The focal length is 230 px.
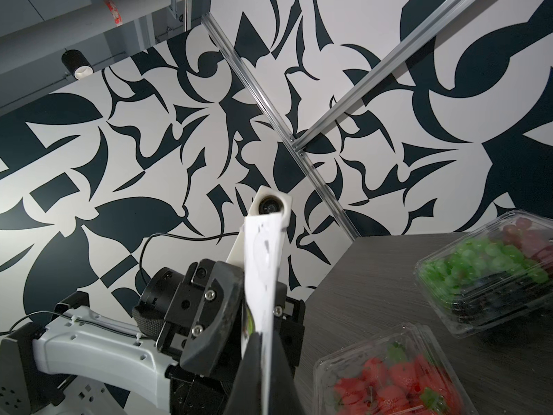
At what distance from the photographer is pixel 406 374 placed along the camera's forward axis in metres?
0.33

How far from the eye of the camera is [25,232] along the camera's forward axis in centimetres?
55.3

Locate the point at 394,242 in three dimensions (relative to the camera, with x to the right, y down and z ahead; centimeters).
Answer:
(35.1, 9.9, 71.5)

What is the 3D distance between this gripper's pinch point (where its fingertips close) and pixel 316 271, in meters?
0.81

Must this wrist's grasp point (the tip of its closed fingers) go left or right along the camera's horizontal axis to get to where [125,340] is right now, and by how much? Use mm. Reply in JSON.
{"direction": "left", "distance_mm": 170}

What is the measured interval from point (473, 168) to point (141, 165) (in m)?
0.84

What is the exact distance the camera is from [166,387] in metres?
0.23

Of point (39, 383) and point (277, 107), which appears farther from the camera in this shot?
point (277, 107)

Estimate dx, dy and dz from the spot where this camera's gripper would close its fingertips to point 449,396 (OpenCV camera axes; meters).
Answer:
(0.202, 0.151, 0.180)

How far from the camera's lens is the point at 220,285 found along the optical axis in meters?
0.15

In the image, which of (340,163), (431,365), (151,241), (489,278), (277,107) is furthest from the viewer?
(277,107)

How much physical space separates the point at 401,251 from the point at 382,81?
41.2 cm

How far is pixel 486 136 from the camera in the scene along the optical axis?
46.2 cm

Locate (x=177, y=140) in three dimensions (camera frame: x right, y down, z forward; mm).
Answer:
(-318, -200, 730)

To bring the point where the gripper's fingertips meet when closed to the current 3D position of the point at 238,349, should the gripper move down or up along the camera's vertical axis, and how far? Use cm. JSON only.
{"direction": "down", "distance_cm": 3.3}

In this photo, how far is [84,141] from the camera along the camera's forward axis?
0.63 m

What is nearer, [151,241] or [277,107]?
[151,241]

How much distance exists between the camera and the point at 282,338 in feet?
0.54

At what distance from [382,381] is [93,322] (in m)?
0.40

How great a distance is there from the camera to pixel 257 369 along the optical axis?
0.235ft

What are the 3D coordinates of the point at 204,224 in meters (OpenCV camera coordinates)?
(-0.232, 0.050, 0.731)

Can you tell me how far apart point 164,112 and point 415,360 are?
832 mm

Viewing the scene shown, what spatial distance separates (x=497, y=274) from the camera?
1.146 feet

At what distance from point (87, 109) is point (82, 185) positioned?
20.7 cm

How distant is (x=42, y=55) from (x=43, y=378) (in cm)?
228.9

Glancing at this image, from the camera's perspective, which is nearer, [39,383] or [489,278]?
[39,383]

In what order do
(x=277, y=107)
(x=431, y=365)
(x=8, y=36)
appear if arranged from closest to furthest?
(x=431, y=365) < (x=277, y=107) < (x=8, y=36)
